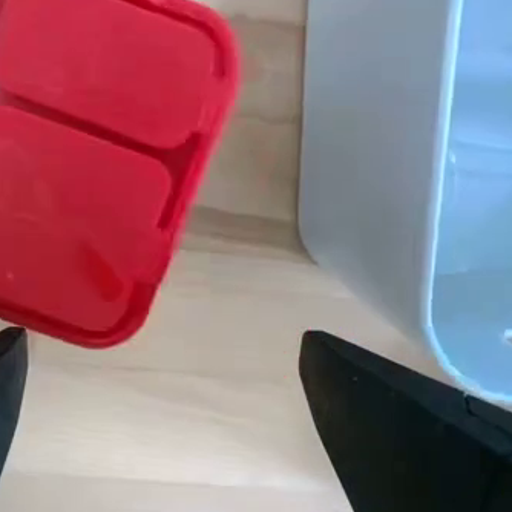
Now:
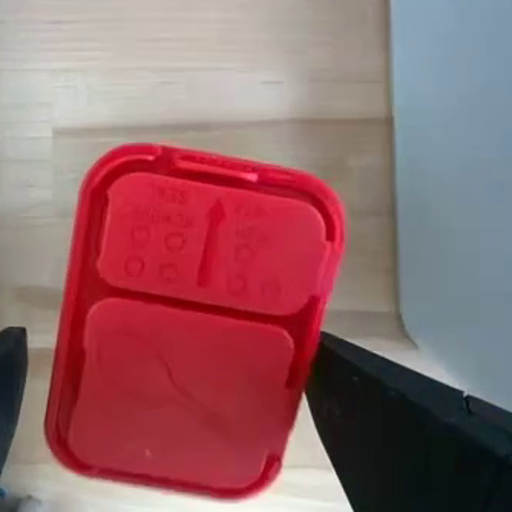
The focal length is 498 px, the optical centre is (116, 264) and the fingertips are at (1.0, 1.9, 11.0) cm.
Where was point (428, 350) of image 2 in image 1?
[325, 260]
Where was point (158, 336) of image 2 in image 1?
[35, 149]
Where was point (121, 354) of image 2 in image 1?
out of view
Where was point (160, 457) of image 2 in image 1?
[22, 283]
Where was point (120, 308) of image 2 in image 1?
[3, 112]
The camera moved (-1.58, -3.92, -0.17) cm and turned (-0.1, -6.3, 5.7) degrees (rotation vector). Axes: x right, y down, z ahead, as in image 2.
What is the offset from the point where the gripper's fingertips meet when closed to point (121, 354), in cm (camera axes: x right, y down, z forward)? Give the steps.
In image 1: out of view, so can't triangulate
Estimated depth ~ 9.6 cm
Right of the camera = (x - centre x) * depth / focal length = (121 - 116) * 9.6 / 498 = 0.1 cm
Down from the camera = (y - centre y) * depth / focal length = (354 - 264) * 9.6 / 498 = 1.7 cm
From the fingertips = (right, down, depth) - fingertips = (0.1, 1.7, 9.6) - (1.0, 1.9, 11.0) = (-0.9, -0.2, -1.4) cm
Between the fingers? yes
